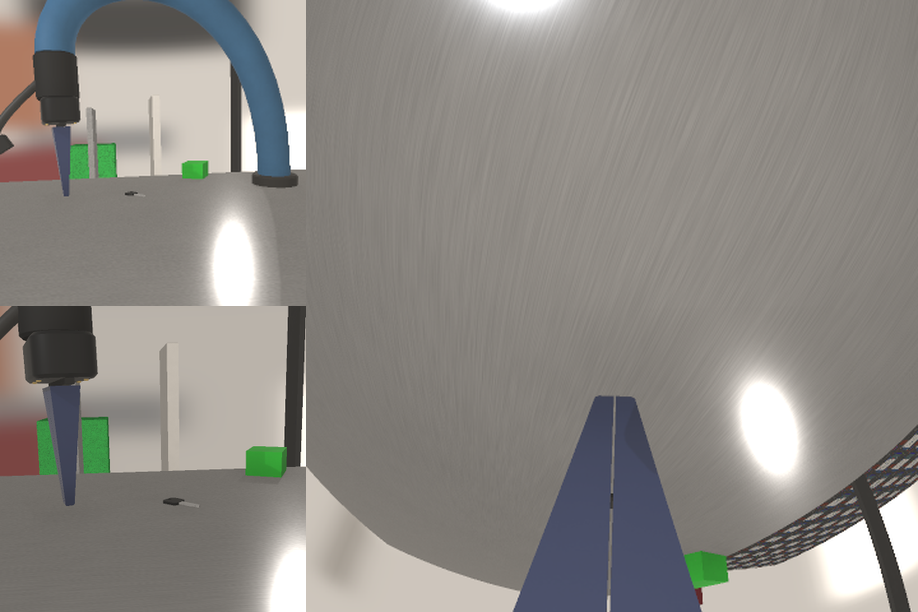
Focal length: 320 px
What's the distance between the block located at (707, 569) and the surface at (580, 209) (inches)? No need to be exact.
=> 15 inches
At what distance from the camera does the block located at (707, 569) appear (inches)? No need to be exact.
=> 10 inches
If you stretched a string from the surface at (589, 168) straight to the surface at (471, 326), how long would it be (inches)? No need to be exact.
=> 3 inches
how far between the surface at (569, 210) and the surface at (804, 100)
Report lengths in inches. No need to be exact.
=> 3 inches
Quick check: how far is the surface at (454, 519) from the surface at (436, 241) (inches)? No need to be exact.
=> 13 inches
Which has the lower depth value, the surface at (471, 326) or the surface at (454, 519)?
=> the surface at (471, 326)
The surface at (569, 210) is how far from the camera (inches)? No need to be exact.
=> 4 inches
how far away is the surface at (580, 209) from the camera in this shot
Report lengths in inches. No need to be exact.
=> 3 inches
